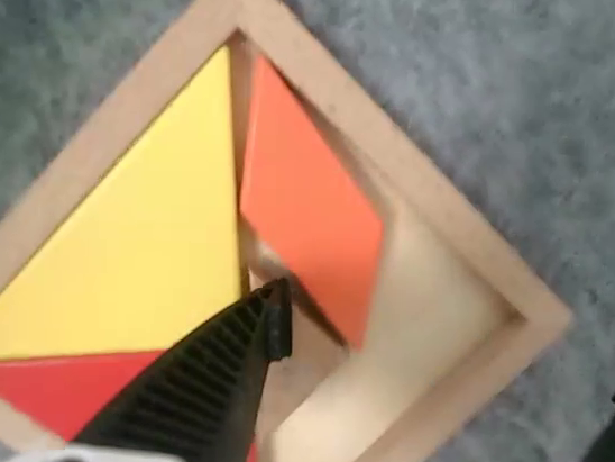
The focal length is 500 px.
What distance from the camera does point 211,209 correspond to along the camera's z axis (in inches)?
4.56

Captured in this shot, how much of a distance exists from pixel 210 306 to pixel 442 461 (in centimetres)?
8.6

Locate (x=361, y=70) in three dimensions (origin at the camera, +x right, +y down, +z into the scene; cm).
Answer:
(1.3, -3.8, 11.9)

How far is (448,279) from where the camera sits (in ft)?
0.44

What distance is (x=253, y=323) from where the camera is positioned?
0.358ft

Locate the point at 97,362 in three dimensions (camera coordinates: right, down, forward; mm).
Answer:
(-49, 31, 123)

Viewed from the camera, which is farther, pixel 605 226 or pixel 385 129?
pixel 605 226

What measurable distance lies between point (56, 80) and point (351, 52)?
67 mm

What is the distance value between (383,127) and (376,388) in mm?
73

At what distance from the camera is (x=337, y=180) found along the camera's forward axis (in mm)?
118

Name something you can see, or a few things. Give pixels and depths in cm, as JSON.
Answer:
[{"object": "orange wooden parallelogram", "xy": [311, 205], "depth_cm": 12.0}, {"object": "square wooden tray", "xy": [451, 216], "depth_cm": 12.2}]

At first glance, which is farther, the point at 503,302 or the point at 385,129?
the point at 503,302

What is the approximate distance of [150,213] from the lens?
115 mm

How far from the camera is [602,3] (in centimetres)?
11.9

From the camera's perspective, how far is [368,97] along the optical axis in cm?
11.2

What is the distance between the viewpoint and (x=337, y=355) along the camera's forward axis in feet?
0.44

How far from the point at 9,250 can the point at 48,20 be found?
5.1 cm
